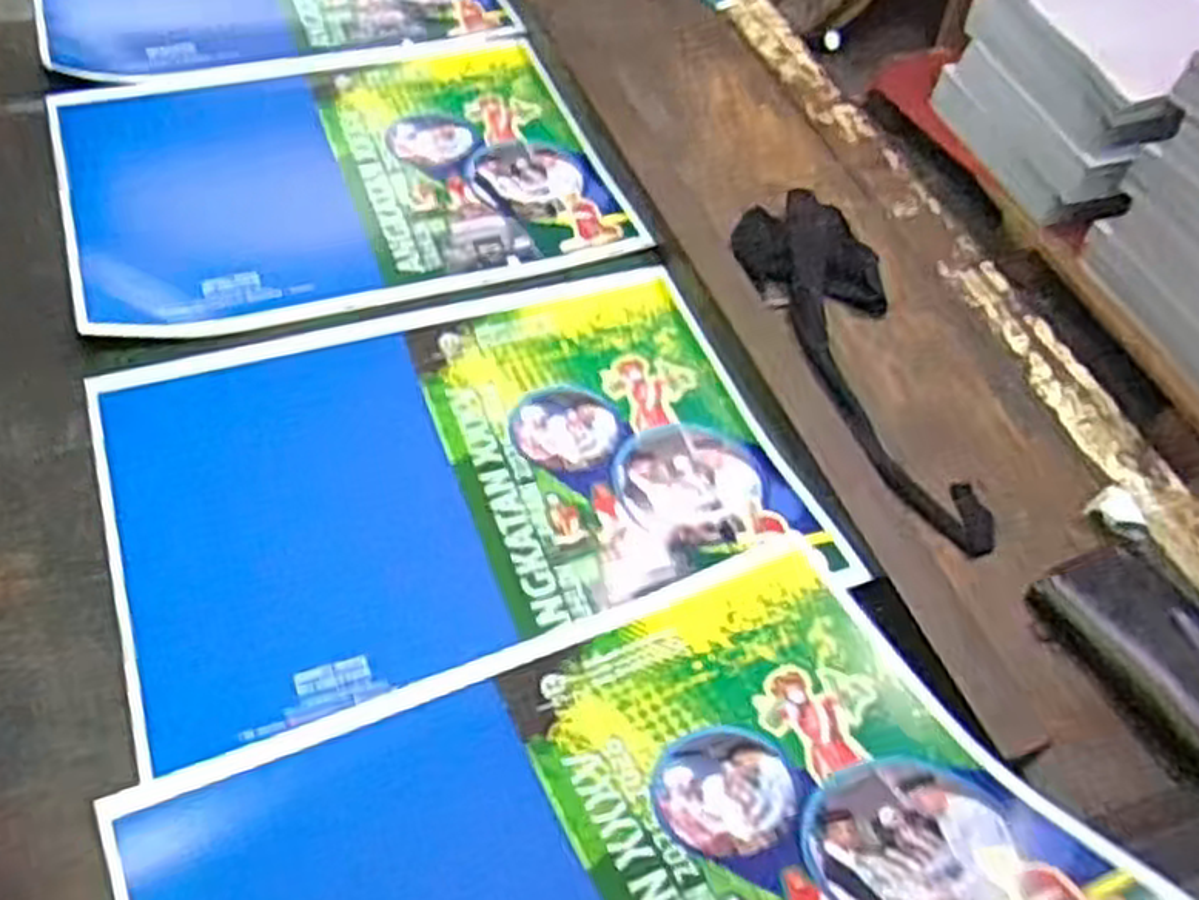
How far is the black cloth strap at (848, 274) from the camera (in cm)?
81.1
